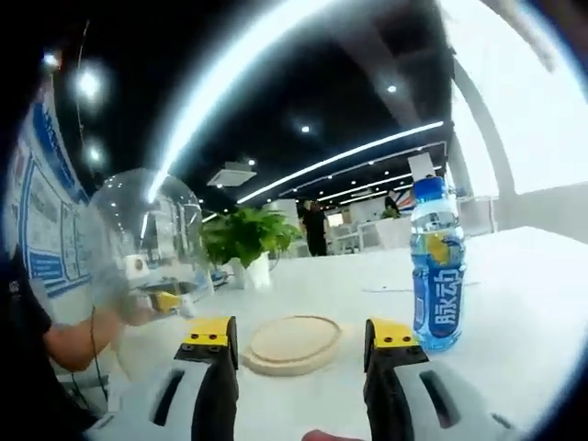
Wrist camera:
I want to know how far pixel column 288, row 122 is from pixel column 344, row 212. I need it in cm. Use a full sentence. Answer: The actual distance between pixel column 288, row 122 and pixel column 344, row 212 is close to 321 cm.
Pixel column 288, row 122 is less than 130 cm from camera, true? Answer: no
I'm trying to figure out if pixel column 450, row 299 or pixel column 404, row 274 is closer to the camera. Which? Use a full sentence. Answer: Between pixel column 404, row 274 and pixel column 450, row 299, the nearer to the camera turns out to be pixel column 450, row 299.
How far would I have to move to get from pixel column 450, row 299 to pixel column 339, row 165 in a straight line, in cm? Use a full sentence. Answer: The estimated distance from pixel column 339, row 165 to pixel column 450, row 299 is 476 cm.
Estimate how far from the lens pixel column 264, row 197 is. I need it in cm. Use a full sentence. Answer: Pixel column 264, row 197 lies at roughly 556 cm from the camera.
From this vantage point, how far off is pixel column 339, row 165, in cm? Use a full sentence. Answer: Pixel column 339, row 165 lies at roughly 458 cm from the camera.
Is pixel column 311, row 159 more than 200 cm from where the picture was taken? Answer: yes
what is distance of pixel column 344, row 212 to the camera
I need it in cm. Use a full sentence. Answer: Looking through the camera, pixel column 344, row 212 is about 539 cm away.
